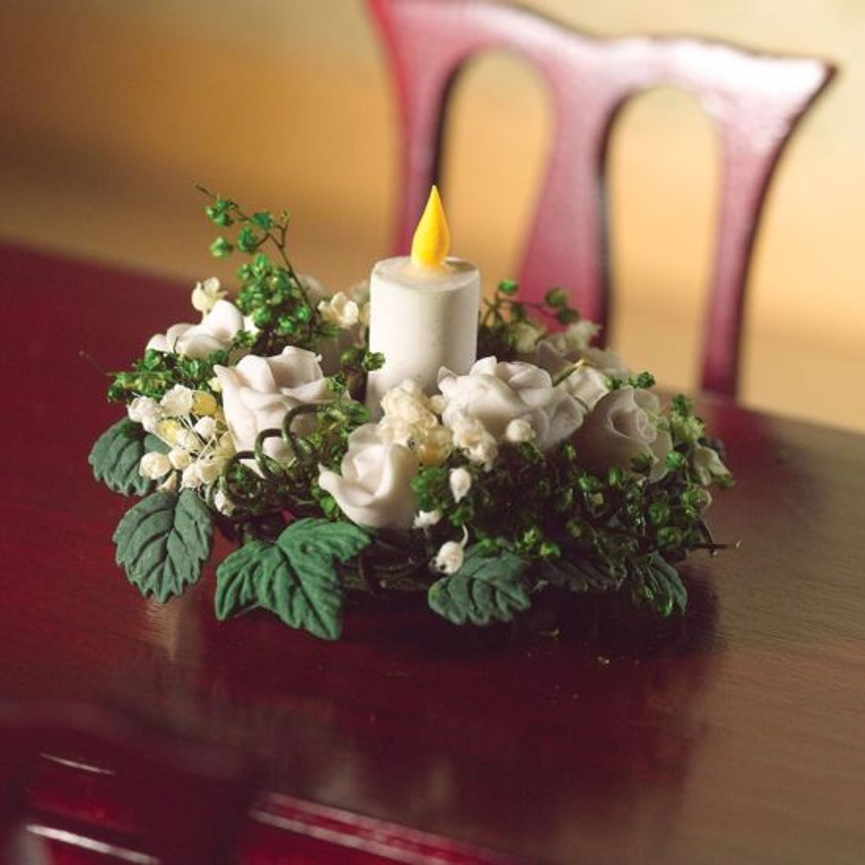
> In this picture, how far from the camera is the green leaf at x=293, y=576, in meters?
0.149
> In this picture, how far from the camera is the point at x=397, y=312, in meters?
0.154
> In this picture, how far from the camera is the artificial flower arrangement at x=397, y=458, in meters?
0.148
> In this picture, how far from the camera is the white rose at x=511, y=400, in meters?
0.149
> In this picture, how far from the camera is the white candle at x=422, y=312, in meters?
0.154
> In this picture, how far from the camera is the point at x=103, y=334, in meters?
0.207
